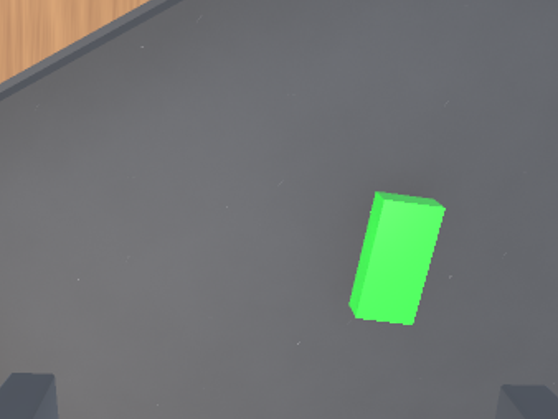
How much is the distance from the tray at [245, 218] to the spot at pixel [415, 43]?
3 inches.
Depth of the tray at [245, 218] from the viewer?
8 inches.
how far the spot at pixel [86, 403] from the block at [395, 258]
5 inches.
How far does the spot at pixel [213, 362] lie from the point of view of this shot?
9 inches.
